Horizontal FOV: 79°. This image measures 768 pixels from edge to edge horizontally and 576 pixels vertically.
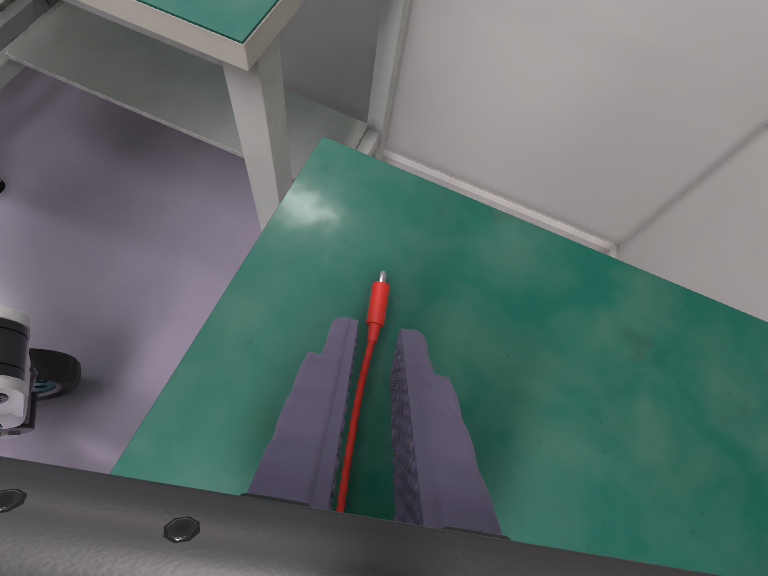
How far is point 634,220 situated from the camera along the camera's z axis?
3.587 feet

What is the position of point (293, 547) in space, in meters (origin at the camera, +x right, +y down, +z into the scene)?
(-0.013, 0.036, 0.065)

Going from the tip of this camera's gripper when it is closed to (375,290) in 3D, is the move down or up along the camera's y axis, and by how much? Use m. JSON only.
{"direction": "up", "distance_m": 0.026}

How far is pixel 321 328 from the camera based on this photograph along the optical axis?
0.892ft

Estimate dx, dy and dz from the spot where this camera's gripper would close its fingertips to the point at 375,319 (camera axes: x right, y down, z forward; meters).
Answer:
(-0.001, -0.009, 0.060)

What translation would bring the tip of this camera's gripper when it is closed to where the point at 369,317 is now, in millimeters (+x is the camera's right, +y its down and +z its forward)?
(-4, -10, 62)

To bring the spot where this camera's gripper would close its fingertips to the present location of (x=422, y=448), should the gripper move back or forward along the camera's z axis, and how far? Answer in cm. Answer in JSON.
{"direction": "back", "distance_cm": 9.1}

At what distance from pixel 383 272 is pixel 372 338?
42 mm

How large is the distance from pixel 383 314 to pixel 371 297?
0.013 m

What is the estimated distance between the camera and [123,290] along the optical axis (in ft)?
3.554

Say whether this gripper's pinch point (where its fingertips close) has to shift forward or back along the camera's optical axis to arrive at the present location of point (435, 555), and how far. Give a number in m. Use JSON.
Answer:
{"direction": "back", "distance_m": 0.138}

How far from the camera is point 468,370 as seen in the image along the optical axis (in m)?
0.272

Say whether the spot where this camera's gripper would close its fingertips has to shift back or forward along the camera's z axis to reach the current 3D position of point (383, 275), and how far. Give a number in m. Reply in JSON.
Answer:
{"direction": "forward", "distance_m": 0.075}

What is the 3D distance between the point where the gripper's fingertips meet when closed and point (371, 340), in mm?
59

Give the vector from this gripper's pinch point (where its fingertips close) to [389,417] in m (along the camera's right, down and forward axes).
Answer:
(0.007, 0.045, 0.050)

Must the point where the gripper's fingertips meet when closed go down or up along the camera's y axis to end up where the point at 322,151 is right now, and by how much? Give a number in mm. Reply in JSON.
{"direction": "up", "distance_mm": 122}

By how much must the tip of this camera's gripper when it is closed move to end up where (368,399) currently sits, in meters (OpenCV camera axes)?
(-0.005, 0.035, 0.052)

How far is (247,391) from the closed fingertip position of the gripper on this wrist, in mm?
89

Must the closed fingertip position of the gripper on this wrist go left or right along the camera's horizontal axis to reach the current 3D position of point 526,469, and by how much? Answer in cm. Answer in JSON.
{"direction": "right", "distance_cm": 8.2}
